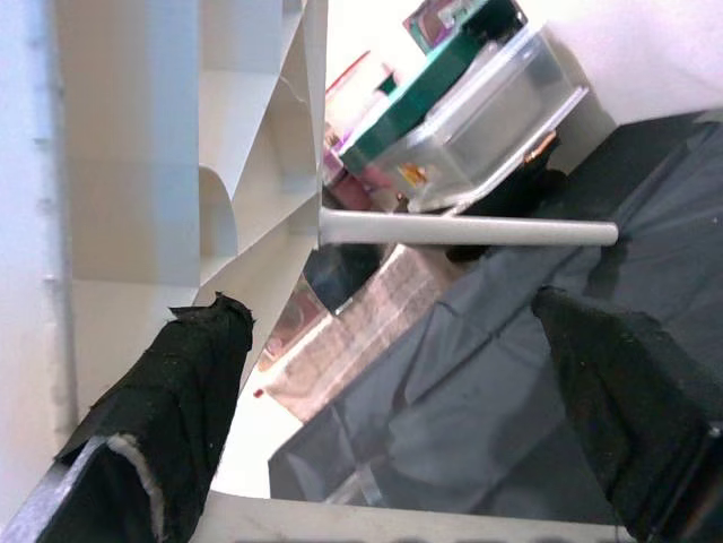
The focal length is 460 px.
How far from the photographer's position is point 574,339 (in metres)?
0.09

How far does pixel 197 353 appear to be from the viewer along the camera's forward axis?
0.07 metres

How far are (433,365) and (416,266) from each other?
41.8cm

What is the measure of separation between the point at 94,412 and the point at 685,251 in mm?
633

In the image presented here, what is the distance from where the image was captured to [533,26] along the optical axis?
818mm

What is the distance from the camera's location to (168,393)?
0.07 meters

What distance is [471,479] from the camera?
49.2 cm

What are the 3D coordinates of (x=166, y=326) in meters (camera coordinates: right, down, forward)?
(-0.034, 0.009, 0.079)

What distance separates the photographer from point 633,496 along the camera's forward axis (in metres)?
0.07

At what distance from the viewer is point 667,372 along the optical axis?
66 mm

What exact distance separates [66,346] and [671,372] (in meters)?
0.10

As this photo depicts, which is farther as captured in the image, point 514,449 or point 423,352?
point 423,352

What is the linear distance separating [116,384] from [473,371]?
616 millimetres

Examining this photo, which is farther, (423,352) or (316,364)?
(316,364)

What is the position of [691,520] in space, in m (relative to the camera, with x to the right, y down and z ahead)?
(0.045, 0.034, 0.064)

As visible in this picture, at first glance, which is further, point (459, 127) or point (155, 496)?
point (459, 127)

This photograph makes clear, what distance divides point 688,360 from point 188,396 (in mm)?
75

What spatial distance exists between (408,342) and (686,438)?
80.3 centimetres

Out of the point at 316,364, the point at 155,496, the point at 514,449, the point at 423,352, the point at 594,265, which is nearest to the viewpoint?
the point at 155,496

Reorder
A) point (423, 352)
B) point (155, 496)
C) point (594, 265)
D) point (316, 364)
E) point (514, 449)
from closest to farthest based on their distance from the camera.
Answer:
point (155, 496) < point (514, 449) < point (594, 265) < point (423, 352) < point (316, 364)

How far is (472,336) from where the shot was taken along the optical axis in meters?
0.72

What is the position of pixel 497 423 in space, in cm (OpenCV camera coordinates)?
(15.3, 17.2, 52.9)

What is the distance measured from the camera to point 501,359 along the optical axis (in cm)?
62.1
